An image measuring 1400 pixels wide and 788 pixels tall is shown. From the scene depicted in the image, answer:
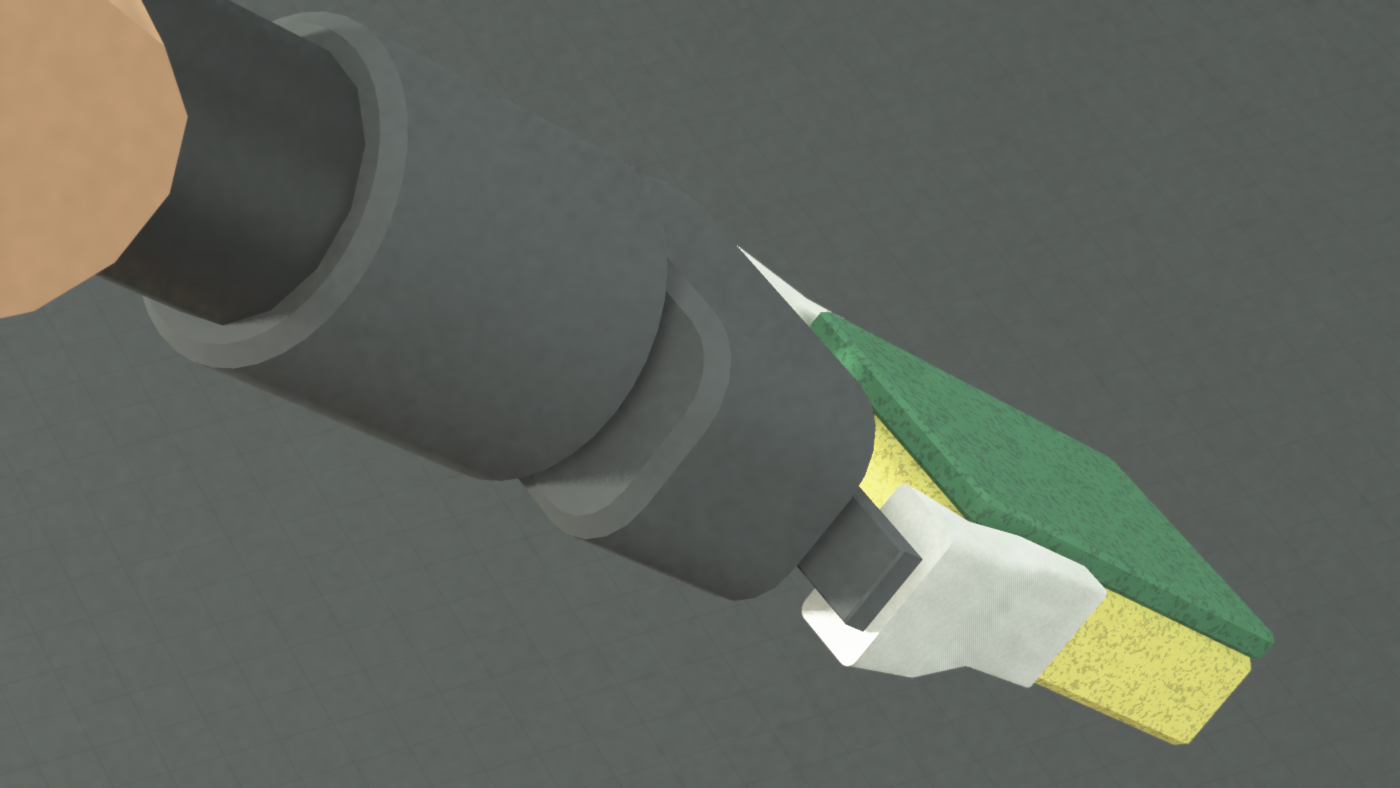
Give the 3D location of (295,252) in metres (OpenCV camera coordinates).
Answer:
(-0.062, -0.022, 0.652)

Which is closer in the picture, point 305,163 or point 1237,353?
point 305,163

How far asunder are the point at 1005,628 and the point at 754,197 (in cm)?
69.4

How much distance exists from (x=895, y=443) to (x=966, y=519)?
2.4cm

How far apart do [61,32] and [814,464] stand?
174 millimetres

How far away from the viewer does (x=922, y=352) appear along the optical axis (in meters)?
1.394

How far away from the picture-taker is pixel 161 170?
61.3cm

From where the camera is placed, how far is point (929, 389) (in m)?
0.806

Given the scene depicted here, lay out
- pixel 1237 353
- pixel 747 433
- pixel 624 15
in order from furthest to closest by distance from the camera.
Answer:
1. pixel 624 15
2. pixel 1237 353
3. pixel 747 433

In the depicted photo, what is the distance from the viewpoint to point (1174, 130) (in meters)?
1.491

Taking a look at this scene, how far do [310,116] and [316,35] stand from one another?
0.091ft

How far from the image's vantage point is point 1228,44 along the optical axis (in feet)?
5.021

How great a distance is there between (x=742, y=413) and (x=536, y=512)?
631mm

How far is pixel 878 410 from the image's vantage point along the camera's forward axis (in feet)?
2.575

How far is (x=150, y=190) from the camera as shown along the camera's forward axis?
615mm

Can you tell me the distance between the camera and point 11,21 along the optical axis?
23.07 inches

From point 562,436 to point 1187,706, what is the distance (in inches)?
7.10

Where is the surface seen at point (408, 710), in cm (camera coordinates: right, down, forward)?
(-8.6, 9.3, 125.8)

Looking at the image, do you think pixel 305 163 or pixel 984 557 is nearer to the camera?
pixel 305 163

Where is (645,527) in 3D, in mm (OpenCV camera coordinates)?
(-9, 22, 701)

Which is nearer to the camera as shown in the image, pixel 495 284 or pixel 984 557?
pixel 495 284

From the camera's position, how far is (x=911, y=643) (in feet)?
2.396

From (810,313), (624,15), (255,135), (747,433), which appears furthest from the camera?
(624,15)
